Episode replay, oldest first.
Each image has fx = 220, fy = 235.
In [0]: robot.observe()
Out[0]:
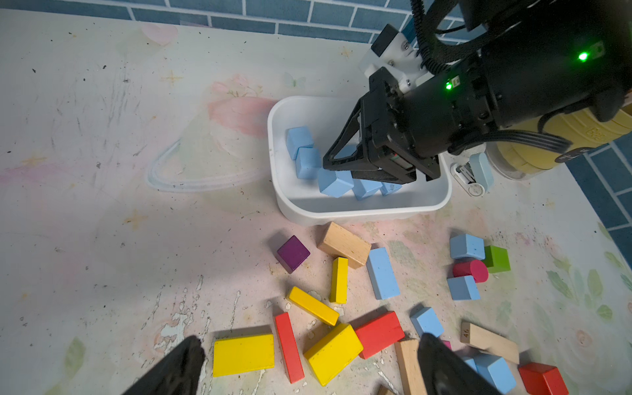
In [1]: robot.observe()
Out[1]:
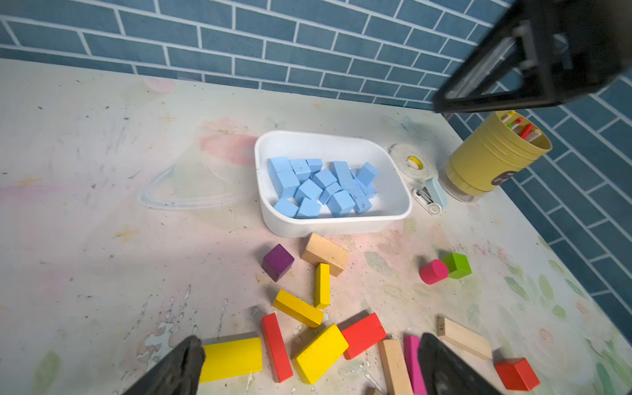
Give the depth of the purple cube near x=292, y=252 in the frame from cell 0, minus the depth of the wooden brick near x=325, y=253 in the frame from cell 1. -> -0.04 m
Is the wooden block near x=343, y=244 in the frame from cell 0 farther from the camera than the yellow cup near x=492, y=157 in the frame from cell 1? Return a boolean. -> false
